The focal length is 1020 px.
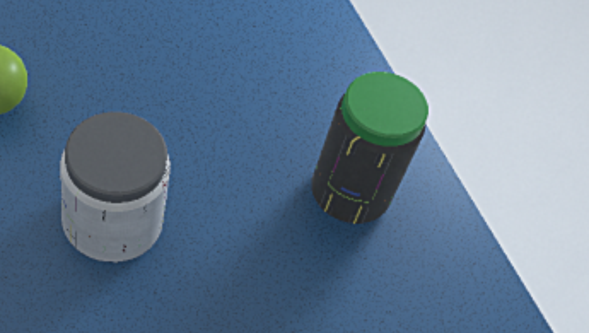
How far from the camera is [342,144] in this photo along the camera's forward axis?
2.774 feet

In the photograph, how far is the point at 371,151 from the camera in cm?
83.1

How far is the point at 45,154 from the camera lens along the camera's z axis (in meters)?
0.906

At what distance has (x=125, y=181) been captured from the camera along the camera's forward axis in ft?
2.555

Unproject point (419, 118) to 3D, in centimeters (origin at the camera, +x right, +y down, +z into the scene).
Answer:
(9.7, -3.8, 83.2)

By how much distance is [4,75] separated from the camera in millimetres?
880

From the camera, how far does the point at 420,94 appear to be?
84.7cm

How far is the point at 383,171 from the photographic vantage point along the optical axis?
852 mm

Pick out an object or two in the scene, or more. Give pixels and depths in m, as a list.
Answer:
- jar (113, 186): 0.774 m

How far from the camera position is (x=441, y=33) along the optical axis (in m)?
2.122

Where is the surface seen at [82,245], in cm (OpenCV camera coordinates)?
(-17.6, 6.6, 83.7)
